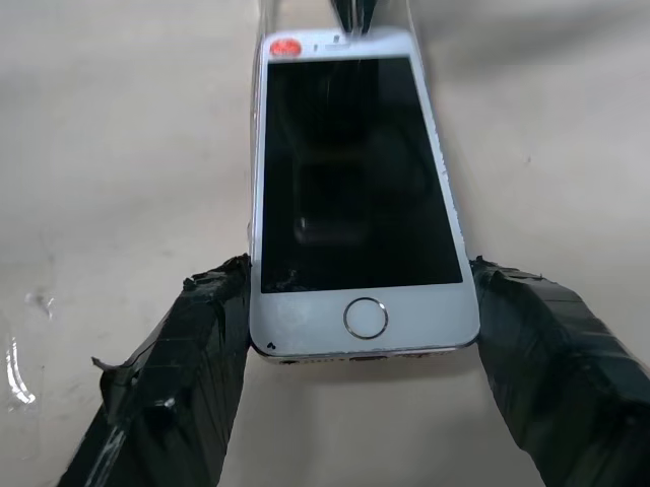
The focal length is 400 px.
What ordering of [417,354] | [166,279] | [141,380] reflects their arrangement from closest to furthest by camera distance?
1. [141,380]
2. [417,354]
3. [166,279]

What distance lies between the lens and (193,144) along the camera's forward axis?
0.436 feet

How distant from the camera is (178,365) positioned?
0.198ft

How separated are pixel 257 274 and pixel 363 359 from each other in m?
0.033

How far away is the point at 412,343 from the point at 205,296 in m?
0.046

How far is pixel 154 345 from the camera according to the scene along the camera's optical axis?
0.064 meters

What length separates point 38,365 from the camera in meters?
0.109

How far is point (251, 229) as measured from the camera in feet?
0.360

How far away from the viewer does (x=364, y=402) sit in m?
0.099

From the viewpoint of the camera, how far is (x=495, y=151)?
0.129m

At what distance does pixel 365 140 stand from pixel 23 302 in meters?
0.111

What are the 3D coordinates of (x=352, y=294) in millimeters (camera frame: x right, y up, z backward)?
(8, -12, -95)

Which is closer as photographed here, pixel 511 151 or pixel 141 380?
pixel 141 380

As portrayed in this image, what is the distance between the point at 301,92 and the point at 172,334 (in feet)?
0.301

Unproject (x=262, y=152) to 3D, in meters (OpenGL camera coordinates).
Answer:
(-0.017, 0.027, -0.119)

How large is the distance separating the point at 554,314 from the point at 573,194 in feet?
0.242

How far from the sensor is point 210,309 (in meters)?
0.072

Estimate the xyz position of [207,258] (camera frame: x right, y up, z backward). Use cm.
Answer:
(-3.3, -0.4, -11.8)

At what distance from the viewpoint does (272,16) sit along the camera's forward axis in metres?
0.152

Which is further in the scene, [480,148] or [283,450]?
[480,148]

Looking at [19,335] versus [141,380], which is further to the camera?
[19,335]

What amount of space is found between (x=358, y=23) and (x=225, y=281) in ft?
0.344

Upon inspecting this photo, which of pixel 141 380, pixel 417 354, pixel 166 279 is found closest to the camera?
pixel 141 380
